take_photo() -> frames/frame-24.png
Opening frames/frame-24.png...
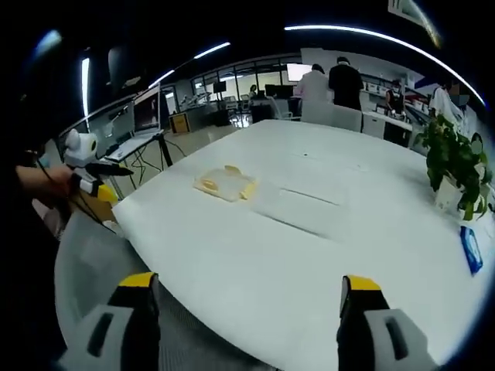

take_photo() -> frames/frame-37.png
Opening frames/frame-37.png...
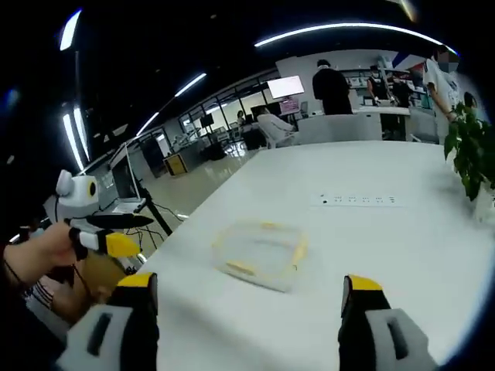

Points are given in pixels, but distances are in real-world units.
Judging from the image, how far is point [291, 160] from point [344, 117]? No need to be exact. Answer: Approx. 460 millimetres
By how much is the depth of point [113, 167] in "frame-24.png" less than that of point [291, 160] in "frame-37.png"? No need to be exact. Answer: 479 millimetres
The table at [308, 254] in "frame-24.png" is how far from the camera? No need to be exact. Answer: Approx. 262 millimetres
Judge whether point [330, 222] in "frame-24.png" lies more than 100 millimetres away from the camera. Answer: Yep
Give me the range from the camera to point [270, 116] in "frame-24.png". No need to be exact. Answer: Approx. 3540 millimetres
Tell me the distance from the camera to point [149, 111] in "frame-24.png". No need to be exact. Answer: Approx. 617 millimetres
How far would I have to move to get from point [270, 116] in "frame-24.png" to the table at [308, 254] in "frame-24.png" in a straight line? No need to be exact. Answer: Approx. 3897 millimetres
